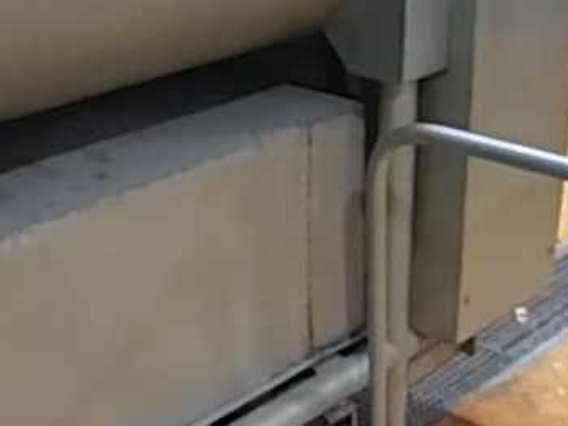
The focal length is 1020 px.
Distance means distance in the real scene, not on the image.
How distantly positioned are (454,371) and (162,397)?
119.7cm

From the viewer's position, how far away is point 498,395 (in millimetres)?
2639

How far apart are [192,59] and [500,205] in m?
0.718

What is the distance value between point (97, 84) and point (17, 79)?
0.154 metres

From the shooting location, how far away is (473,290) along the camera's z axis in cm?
203.1

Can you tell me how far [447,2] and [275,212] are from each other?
47.3 centimetres

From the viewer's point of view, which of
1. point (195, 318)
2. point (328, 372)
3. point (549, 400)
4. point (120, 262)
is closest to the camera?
point (120, 262)

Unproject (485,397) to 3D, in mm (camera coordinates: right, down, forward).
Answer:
(520, 477, 2641)

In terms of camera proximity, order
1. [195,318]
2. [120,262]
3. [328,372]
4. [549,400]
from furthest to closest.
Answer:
[549,400] > [328,372] > [195,318] > [120,262]

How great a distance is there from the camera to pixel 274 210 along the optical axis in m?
1.829

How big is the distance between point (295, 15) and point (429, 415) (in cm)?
134.3

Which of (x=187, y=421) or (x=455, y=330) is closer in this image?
(x=187, y=421)

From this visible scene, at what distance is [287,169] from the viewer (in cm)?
180.1

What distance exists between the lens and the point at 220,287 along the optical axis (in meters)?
1.810

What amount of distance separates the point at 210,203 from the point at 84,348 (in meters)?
0.317

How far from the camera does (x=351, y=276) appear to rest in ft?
6.616

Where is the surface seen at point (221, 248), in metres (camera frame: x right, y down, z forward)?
(-0.109, 0.062, 1.781)

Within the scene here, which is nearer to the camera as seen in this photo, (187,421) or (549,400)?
(187,421)

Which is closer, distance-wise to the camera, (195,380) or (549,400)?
(195,380)

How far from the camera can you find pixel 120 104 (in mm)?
1733

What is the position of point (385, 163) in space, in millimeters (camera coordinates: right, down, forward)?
(173, -85, 1748)

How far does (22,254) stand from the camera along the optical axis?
1456 mm

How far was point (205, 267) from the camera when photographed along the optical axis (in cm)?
177.2
